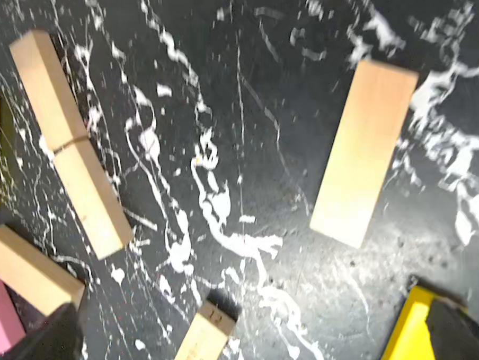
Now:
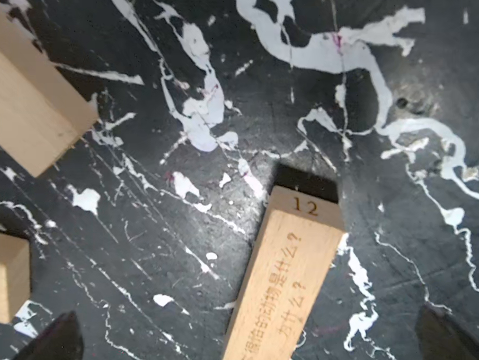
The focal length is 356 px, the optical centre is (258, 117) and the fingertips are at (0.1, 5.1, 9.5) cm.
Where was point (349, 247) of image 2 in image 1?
[239, 350]
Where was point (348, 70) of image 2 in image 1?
[247, 256]
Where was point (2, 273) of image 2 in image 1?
[68, 298]
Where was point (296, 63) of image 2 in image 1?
[224, 245]
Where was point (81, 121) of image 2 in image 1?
[126, 239]
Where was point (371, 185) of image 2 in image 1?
[252, 318]
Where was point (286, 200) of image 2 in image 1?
[207, 310]
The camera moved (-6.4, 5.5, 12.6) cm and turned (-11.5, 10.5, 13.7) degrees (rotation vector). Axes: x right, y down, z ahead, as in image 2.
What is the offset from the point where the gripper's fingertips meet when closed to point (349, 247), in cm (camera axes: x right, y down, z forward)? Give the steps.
Match in image 1: (239, 350)
Lens distortion: small
With the camera's turn undone = (239, 350) rotated by (11.5, -10.5, -13.7) degrees = (221, 267)
Parallax in x = 221 - 349 = -128 px
Pixels from centre = 221 - 258 = -37 px
Depth = (focal length · move right - pixels from centre · move ahead) / parallax = (356 · (-6.4) - (-37) · 12.6) / (-128) = (-2278.4 - (-466.2)) / (-128) = -1812.2 / (-128) = 14.2 cm
Right of the camera ≈ 3.6 cm
Down from the camera ≈ 4.8 cm
Offset = (right, down, depth) - fingertips = (3.6, 4.8, 14.2) - (0.1, 5.1, 9.5) = (3.5, -0.3, 4.7) cm
Between the fingers? no
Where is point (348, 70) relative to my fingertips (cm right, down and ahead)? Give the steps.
Match in image 1: (247, 256)
Lens distortion: small
With the camera's turn undone = (247, 256) rotated by (11.5, -10.5, -13.7) degrees = (207, 187)
Parallax in x = 207 - 348 = -141 px
Pixels from centre = 207 - 258 = -51 px
Depth = (focal length · move right - pixels from centre · move ahead) / parallax = (356 · (-6.4) - (-51) · 12.6) / (-141) = (-2278.4 - (-642.6)) / (-141) = -1635.8 / (-141) = 11.6 cm
Right of the camera = (x - centre x) · depth / focal length = (348 - 258) · 11.6 / 356 = 2.9 cm
Down from the camera = (y - centre y) · depth / focal length = (70 - 117) · 11.6 / 356 = -1.5 cm
Offset = (right, down, depth) - fingertips = (2.9, -1.5, 11.6) - (0.1, 5.1, 9.5) = (2.8, -6.6, 2.1) cm
Between the fingers? no
